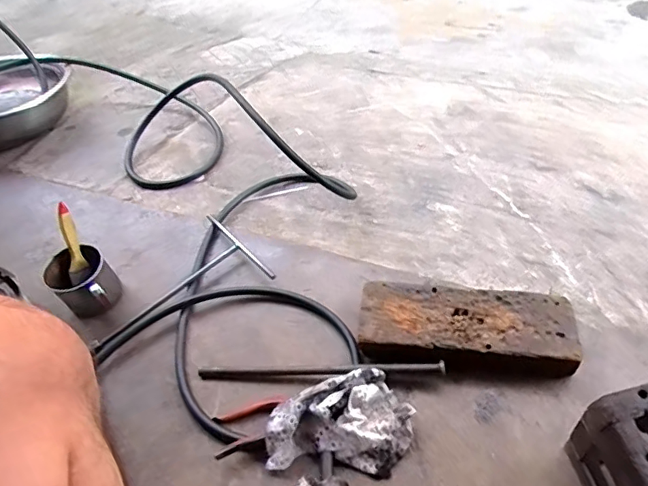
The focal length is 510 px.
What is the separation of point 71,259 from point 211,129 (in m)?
0.48

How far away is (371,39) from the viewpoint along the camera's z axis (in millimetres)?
1781

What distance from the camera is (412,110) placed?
125.9cm

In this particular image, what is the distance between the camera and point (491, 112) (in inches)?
49.80

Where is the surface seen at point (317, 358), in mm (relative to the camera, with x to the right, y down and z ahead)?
(-9, 168, 747)

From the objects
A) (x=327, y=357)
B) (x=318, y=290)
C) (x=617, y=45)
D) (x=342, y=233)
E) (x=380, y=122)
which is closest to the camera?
(x=327, y=357)

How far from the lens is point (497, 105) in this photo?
130.4 cm

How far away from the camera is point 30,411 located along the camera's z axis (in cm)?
29.7

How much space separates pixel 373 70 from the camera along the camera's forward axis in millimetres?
1492

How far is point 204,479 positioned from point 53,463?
0.39m

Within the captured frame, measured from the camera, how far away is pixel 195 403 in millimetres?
726

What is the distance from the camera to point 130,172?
108.4 cm

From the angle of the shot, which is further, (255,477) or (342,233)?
(342,233)

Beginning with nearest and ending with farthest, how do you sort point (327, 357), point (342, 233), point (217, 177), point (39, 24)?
point (327, 357) < point (342, 233) < point (217, 177) < point (39, 24)

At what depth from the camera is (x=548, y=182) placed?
98.6cm

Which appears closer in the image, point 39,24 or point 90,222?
point 90,222

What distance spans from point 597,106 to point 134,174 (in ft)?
3.73

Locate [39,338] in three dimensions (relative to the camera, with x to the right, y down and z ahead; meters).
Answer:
(-0.166, 0.056, 0.311)

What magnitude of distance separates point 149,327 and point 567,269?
2.196 ft

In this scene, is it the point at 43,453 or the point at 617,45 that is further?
the point at 617,45

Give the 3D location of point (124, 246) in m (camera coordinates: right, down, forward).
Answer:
(-0.350, 0.005, 0.929)

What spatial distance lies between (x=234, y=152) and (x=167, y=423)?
0.58 metres

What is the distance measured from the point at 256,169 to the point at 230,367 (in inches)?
18.25
